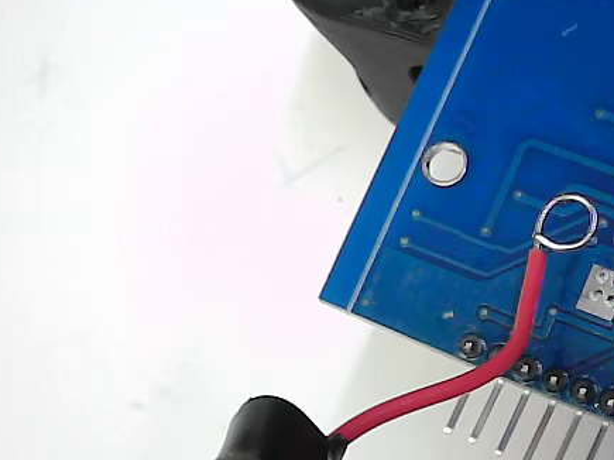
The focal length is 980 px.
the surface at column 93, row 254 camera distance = 29.9cm
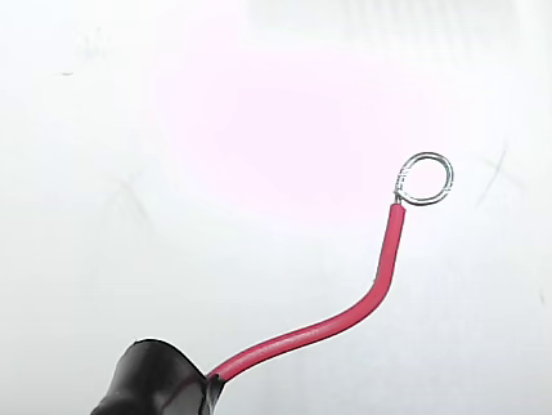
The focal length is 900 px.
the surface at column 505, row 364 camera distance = 23.5cm
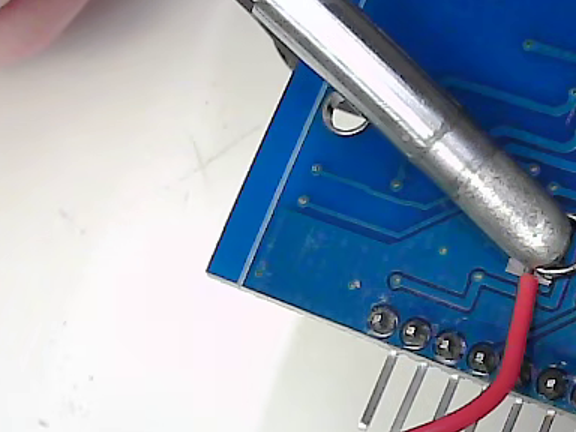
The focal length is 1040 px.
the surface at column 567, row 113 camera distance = 15.5cm
